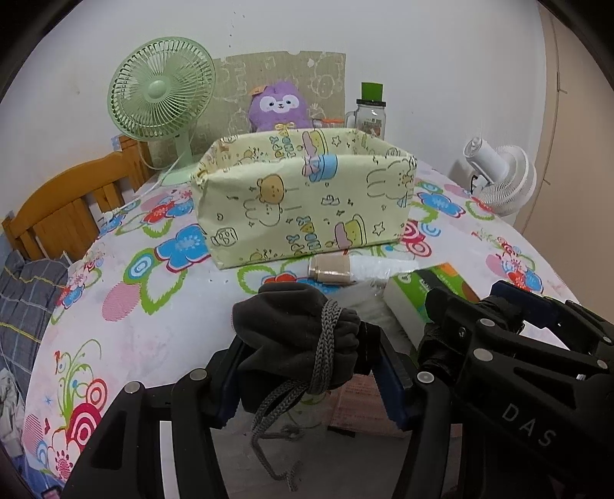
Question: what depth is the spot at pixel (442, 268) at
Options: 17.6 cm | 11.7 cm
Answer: 17.6 cm

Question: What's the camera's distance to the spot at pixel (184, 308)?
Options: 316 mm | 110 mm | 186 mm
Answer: 186 mm

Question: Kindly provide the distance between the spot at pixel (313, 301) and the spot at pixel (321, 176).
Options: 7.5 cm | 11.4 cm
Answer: 11.4 cm

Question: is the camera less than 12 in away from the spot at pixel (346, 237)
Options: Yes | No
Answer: Yes

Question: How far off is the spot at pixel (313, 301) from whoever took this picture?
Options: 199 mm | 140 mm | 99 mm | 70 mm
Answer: 99 mm

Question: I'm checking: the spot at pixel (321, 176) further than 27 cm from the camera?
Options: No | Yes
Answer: No

